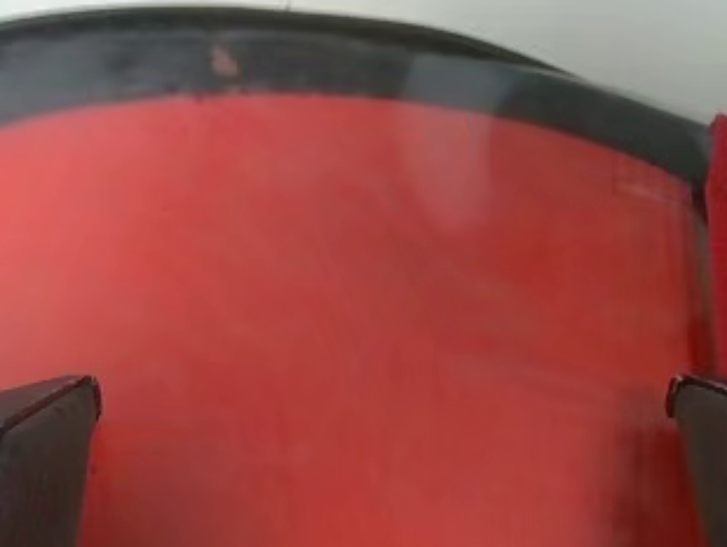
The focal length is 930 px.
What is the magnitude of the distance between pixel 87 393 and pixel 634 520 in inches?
2.43

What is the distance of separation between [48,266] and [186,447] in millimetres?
38

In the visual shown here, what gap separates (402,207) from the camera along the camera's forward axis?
0.136m

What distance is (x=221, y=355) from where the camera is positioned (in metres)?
0.118

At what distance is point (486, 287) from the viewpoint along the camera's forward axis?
12.5 cm

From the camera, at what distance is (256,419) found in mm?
111

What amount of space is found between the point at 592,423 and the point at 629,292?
0.071 feet

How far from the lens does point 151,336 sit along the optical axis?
0.120m

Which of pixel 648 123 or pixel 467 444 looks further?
pixel 648 123

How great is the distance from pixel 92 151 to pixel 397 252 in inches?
2.02

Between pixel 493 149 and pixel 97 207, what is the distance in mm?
60

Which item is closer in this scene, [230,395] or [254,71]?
[230,395]

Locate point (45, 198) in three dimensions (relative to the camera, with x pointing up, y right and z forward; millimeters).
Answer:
(11, -47, 137)

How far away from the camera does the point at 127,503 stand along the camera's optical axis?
0.345 ft

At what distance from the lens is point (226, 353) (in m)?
0.118

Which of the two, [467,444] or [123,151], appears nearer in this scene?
[467,444]

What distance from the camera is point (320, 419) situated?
0.111 m

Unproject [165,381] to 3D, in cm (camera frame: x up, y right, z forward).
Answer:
(-1.4, -2.5, 11.6)

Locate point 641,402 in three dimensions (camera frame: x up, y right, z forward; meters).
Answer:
(-0.016, 0.034, 0.113)

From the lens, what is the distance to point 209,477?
0.106 meters
